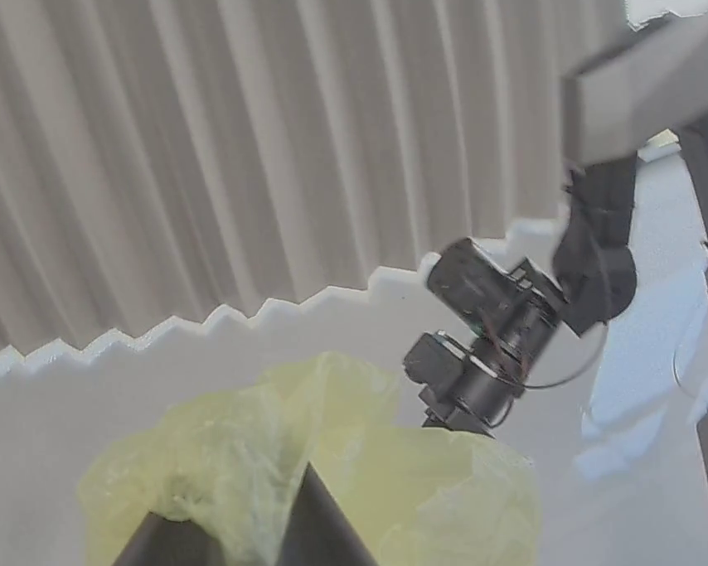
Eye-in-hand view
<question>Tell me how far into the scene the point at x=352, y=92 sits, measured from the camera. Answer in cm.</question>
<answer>120.7 cm</answer>
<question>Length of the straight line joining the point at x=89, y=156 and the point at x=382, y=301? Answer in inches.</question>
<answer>41.1 in</answer>
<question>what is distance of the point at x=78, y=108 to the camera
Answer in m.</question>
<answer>0.998 m</answer>
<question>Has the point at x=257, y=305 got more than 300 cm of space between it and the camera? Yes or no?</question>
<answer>no</answer>
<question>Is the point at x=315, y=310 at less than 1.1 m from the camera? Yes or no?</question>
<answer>no</answer>
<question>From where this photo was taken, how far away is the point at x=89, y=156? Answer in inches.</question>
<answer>42.1 in</answer>
